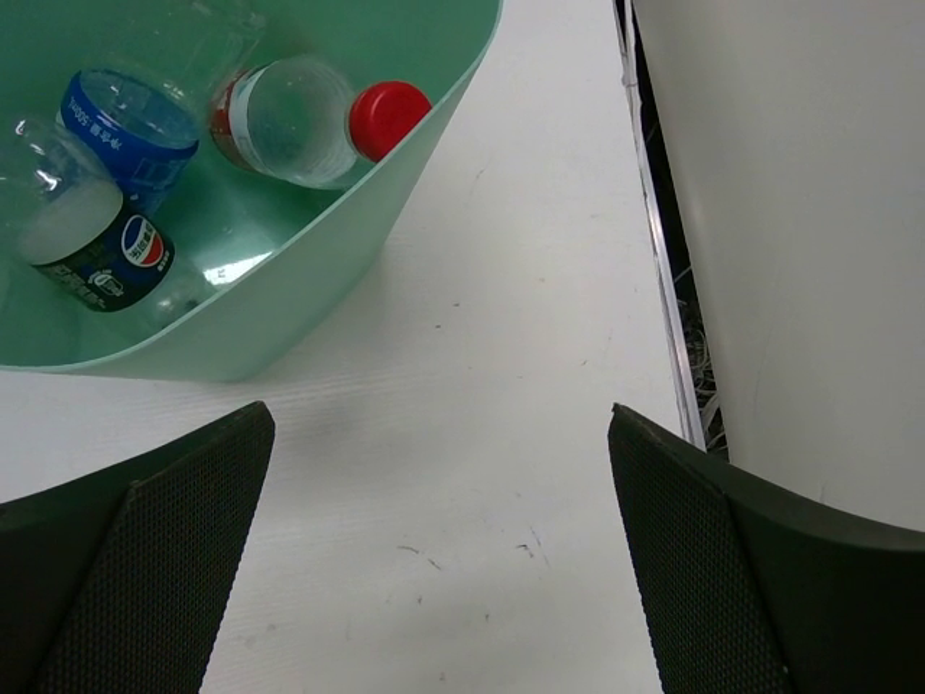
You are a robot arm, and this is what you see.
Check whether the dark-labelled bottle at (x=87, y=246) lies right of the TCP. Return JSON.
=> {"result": false}
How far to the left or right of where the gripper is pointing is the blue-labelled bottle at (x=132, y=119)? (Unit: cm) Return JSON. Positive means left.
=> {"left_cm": 16.0}
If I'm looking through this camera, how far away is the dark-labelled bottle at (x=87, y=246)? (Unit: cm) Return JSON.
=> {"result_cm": 26.2}
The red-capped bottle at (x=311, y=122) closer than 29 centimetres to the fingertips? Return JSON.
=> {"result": true}
